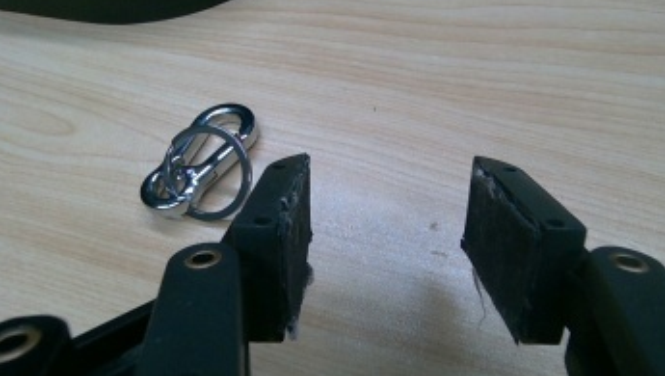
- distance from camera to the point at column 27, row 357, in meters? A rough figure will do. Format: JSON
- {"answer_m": 0.05}
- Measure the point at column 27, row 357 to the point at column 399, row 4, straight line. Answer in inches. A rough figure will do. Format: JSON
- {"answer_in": 7}
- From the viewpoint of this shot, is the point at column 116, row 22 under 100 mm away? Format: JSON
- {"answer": false}
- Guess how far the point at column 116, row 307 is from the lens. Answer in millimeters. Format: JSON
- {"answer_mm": 121}
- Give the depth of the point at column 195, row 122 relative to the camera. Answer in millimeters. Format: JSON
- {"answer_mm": 148}
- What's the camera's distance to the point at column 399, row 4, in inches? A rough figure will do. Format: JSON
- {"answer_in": 7}
